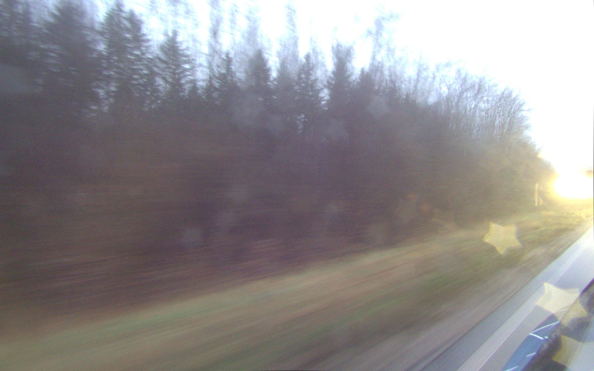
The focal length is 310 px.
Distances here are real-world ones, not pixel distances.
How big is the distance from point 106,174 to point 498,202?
2232cm

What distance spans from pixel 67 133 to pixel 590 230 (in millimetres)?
15051

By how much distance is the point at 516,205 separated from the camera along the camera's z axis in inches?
763

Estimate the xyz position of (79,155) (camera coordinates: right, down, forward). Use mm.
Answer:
(-4005, -487, 5766)

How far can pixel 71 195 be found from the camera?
6225 mm

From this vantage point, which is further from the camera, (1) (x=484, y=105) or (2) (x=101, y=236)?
(1) (x=484, y=105)

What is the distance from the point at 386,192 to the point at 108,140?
9.60m

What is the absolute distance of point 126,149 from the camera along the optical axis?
20.9ft

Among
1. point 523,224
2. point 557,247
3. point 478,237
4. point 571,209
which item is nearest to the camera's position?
point 557,247

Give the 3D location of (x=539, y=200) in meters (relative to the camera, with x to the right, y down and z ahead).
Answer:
(17.19, 1.24, 21.40)

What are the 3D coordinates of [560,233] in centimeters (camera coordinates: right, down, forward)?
(813, 152, 935)

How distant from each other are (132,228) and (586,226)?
48.9 ft

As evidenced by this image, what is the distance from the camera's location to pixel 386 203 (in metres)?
11.9

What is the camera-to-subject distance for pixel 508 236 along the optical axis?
808 centimetres

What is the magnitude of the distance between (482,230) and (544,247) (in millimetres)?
2382

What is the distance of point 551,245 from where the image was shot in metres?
7.77

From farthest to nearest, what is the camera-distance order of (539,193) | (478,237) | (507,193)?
1. (539,193)
2. (507,193)
3. (478,237)

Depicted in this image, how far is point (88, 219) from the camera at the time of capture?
6.10m

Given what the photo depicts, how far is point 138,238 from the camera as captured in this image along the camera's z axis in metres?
7.87

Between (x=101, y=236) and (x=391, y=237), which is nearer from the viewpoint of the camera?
(x=101, y=236)

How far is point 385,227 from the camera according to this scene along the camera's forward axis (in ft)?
41.7

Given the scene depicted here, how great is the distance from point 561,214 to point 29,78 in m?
19.8

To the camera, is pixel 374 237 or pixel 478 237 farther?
pixel 374 237
